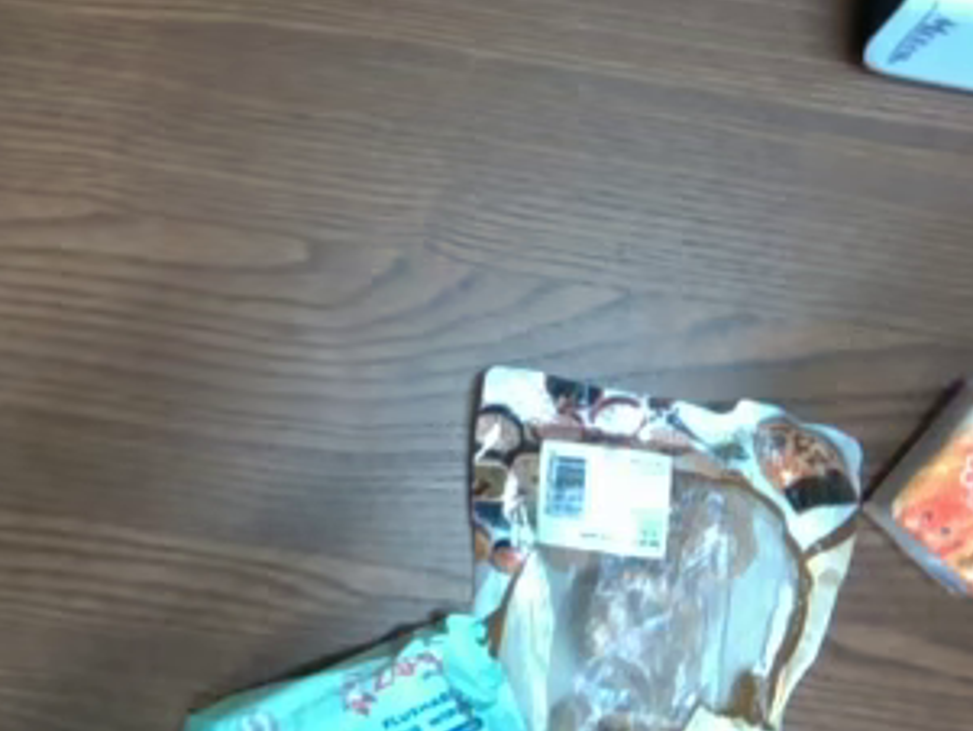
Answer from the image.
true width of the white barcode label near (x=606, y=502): 4.8 centimeters
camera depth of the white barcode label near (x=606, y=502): 39.8 centimeters
